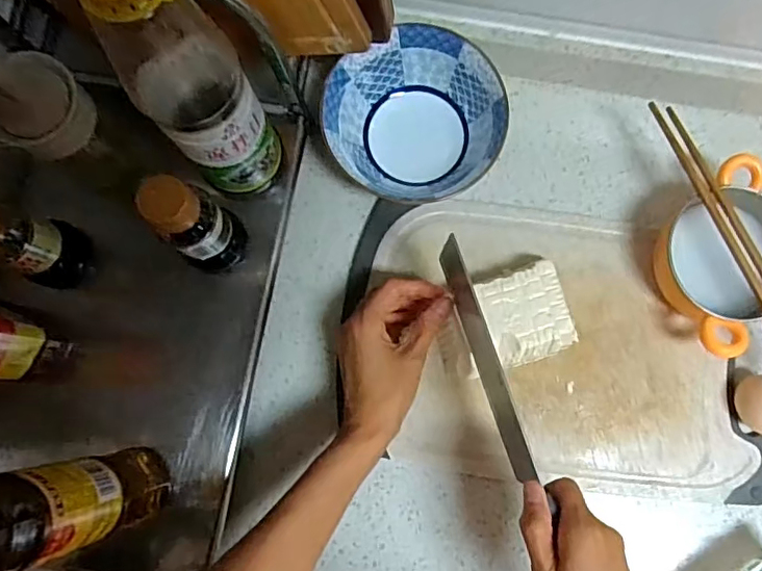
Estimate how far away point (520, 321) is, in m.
0.466
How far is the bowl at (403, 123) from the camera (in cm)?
50.5
